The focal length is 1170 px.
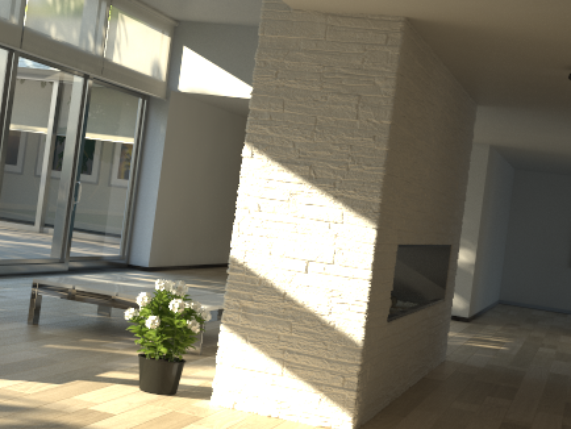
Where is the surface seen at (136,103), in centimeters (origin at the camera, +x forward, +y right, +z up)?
(1375, -177, 132)

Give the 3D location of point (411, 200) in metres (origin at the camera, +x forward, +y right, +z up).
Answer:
(6.46, 0.67, 0.08)

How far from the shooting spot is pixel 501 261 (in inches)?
674

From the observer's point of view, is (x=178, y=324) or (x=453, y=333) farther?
(x=453, y=333)

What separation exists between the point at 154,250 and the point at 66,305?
16.6 ft

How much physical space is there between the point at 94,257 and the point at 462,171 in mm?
5581

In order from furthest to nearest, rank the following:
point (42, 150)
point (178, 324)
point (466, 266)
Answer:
point (466, 266), point (42, 150), point (178, 324)

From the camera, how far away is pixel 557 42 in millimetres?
5803

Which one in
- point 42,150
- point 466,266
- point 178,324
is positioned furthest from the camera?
point 466,266

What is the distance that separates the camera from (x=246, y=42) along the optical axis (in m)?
13.8

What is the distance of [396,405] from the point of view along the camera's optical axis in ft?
21.5

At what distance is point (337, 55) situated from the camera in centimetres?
560

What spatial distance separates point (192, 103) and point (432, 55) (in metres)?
8.52

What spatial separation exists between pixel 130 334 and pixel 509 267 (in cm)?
1045

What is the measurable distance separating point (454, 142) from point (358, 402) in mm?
2925

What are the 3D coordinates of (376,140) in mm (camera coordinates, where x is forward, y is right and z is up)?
(5547, 421, 350)

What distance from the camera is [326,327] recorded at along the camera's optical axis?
5.59 metres

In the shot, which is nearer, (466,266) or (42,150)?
(42,150)

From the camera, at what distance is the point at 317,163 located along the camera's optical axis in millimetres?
5610

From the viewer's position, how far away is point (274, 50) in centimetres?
567

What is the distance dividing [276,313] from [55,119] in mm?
6418

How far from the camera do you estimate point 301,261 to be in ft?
18.4
